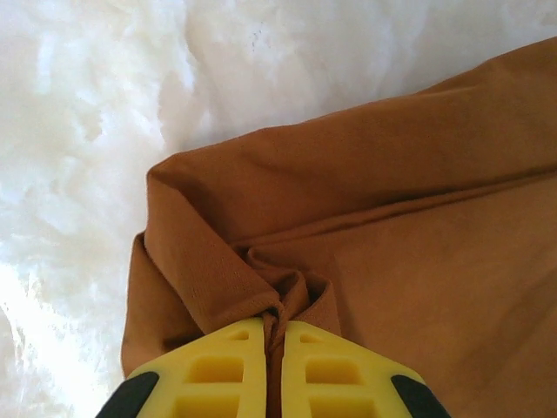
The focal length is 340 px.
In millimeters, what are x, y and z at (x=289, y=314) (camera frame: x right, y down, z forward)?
(5, 30, 101)

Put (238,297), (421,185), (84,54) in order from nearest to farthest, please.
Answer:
(238,297) → (84,54) → (421,185)

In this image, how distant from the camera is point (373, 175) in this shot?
13.4 cm

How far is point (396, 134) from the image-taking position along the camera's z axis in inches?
5.24

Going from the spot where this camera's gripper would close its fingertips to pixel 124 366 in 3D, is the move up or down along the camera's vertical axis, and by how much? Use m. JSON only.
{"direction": "down", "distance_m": 0.022}

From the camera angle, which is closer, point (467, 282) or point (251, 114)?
point (251, 114)

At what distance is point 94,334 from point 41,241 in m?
0.039

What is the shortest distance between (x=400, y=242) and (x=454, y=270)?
0.031 m

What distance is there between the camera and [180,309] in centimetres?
10.8

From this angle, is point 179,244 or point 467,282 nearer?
point 179,244

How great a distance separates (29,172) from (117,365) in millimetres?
78

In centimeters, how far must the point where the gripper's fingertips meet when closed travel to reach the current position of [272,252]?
4.1

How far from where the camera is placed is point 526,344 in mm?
166

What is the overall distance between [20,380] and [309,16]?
17.4 centimetres

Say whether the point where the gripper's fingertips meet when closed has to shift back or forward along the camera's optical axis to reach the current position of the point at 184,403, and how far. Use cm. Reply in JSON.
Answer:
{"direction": "back", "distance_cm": 3.4}

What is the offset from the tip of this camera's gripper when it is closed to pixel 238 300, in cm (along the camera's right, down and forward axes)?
(-1.0, -1.0, 0.0)

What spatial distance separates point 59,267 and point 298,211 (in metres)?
0.090

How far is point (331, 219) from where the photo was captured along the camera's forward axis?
0.446ft

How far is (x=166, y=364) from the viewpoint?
67 millimetres

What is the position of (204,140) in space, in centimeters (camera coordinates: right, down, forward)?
(-2.5, -2.7, 12.9)

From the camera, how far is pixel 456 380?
162 millimetres

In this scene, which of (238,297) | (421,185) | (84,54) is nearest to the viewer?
(238,297)

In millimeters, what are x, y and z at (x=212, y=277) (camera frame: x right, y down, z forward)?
(-17, 19, 98)

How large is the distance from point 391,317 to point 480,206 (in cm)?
6.1

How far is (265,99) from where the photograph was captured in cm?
13.2

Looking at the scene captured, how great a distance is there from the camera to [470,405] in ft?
0.548

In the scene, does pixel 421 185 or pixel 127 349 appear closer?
pixel 127 349
